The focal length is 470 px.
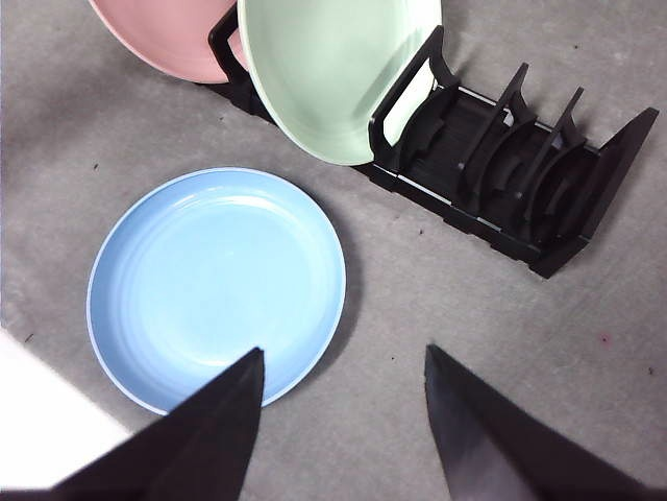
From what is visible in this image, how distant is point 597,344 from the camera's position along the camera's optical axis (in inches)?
13.96

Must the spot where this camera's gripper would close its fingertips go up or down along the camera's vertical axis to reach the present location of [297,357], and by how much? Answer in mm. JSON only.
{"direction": "down", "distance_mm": 51}

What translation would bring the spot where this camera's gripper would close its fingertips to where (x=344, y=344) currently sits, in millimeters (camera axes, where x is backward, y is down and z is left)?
(-242, 45, -1)

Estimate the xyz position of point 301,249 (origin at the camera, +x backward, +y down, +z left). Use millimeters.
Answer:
(-384, 1, 33)

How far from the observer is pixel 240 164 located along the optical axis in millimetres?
427

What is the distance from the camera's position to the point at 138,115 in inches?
17.81

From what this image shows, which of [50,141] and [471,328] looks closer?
[471,328]

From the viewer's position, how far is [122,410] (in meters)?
0.358

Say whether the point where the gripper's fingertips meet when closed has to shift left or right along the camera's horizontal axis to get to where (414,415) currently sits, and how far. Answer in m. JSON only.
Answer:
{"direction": "right", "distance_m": 0.052}

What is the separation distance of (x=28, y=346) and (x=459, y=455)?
399 mm

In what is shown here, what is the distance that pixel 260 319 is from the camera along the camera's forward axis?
14.47 inches

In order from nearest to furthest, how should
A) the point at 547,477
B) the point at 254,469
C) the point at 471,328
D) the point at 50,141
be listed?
1. the point at 547,477
2. the point at 254,469
3. the point at 471,328
4. the point at 50,141

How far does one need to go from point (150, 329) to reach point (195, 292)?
43 millimetres

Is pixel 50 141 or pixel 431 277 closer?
pixel 431 277

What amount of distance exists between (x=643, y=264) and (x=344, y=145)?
25.6 cm

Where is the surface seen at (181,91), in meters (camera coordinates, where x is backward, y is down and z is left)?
(-0.460, -0.154, 0.156)

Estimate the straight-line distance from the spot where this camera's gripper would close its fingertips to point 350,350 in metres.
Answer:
0.245

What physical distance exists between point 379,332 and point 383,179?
13.0 centimetres

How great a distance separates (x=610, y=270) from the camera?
37.4cm

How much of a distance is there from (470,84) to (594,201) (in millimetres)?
184

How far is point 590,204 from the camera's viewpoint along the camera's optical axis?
1.049ft

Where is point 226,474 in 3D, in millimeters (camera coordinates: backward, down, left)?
(-94, 45, 23)

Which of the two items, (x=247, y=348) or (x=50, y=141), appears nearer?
(x=247, y=348)

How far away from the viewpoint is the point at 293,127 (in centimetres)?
33.8

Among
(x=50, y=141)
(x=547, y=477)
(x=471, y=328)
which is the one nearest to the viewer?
(x=547, y=477)

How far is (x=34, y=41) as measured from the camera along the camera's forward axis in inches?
19.47

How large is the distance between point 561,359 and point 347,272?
17.4 centimetres
